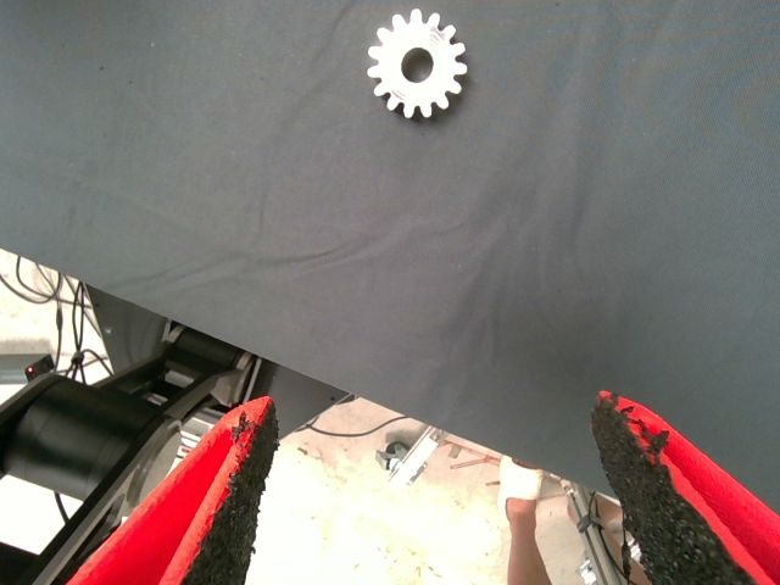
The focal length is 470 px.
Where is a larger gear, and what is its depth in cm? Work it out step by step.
Pixel: (410, 35)
Opposite edges: (379, 81), (461, 42)
Span in the image = √((461 - 379)² + (81 - 42)²) = 91 px
Real span ≈ 4.8 cm
Depth = focal length × real span / span in the image = 470 × 4.8 / 91 = 24.8 cm
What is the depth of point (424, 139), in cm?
27.9
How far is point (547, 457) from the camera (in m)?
0.34
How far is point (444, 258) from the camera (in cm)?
30.1
